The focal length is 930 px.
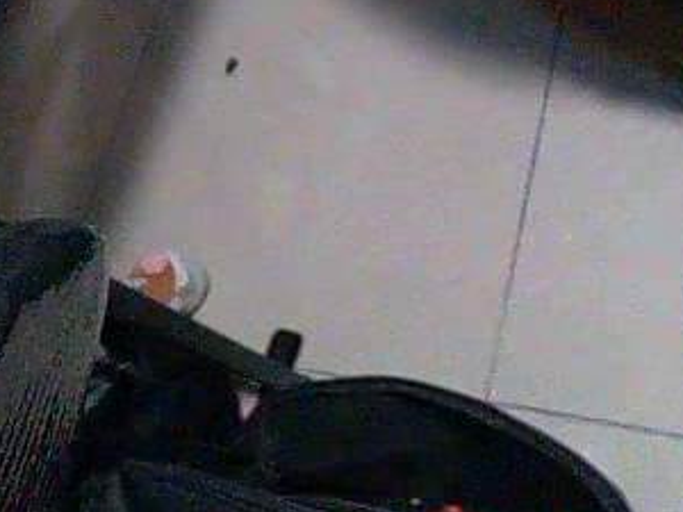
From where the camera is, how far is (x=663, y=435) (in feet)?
2.41

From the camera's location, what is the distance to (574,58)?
0.89 metres

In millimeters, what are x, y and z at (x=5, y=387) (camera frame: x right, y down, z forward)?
(-26, 10, 72)

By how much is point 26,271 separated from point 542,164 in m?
0.81

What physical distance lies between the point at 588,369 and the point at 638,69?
0.28 metres

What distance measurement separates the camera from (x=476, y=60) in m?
0.95

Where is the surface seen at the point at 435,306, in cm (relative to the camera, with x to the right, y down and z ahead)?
(8.6, 4.6, 87.7)

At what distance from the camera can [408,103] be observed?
3.199 feet

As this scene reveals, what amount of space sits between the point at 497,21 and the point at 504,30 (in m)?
0.02

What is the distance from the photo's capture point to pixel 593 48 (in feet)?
2.90

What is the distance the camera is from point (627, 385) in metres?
0.76

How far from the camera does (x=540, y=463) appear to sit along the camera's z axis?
69.3 centimetres

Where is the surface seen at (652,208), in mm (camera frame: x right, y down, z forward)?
(261, -41, 794)

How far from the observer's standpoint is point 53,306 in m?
0.08

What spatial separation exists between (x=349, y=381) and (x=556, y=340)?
17.8 cm

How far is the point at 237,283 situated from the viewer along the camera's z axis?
100.3 centimetres
